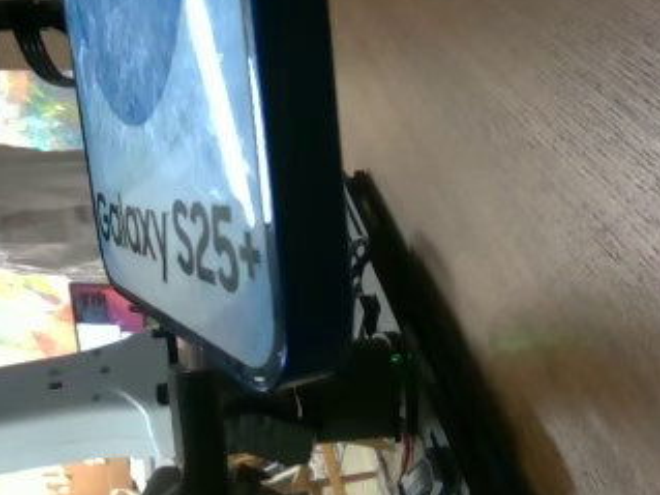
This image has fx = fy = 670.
**Question:** How far into the scene is point (514, 305), counting from the camera? Use millimetres. A rough figure will do. Say it as you would aloud.
**Answer:** three hundred fifty-nine millimetres

**Question:** How far into the scene is point (634, 444), counting from the camera? Use millimetres. A rough figure will do. Say it as you would aloud.
**Answer:** two hundred eighty-two millimetres

**Question:** How far into the scene is point (54, 458), counting from the camera? Use millimetres. A rough figure will do. Say it as you would aloud.
**Answer:** three hundred sixty-two millimetres

**Question:** How far into the scene is point (381, 143), counting from the camera? Use millimetres. A rough figure will do. Say it as you would aloud.
**Answer:** five hundred twenty millimetres

**Question:** How far into the scene is point (574, 54), counting from the camera? Use millimetres. A rough figure will do. Say it as you would aloud.
**Answer:** three hundred five millimetres

**Question:** How far into the scene is point (294, 102), counting from the camera? Use millimetres. A rough figure will do. Say it as you would aloud.
**Answer:** fifty-six millimetres

**Question:** Point (125, 280) is how far from point (514, 305)? Use millimetres. A rough figure will do. Say it as you would aloud.
**Answer:** two hundred eighty-three millimetres

